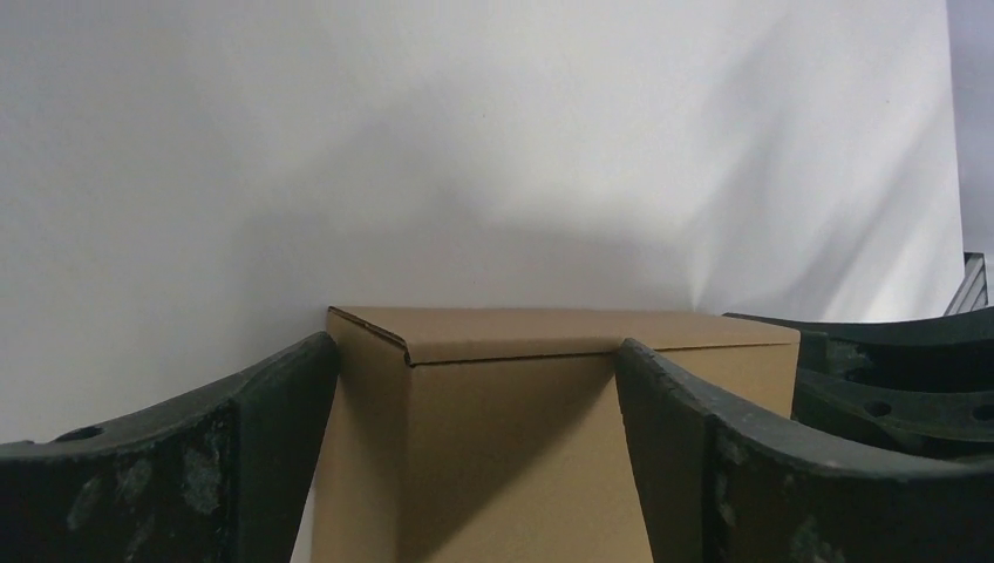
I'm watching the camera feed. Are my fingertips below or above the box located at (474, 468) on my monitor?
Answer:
Above
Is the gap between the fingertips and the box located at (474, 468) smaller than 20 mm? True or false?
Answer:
False
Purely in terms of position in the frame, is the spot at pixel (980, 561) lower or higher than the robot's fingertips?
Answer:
Lower
